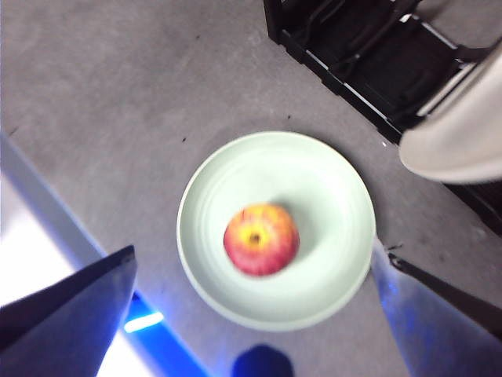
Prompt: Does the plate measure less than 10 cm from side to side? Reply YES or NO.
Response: NO

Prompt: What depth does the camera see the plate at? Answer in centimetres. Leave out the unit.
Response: 37.0

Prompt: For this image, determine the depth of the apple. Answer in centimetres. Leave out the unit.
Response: 31.1

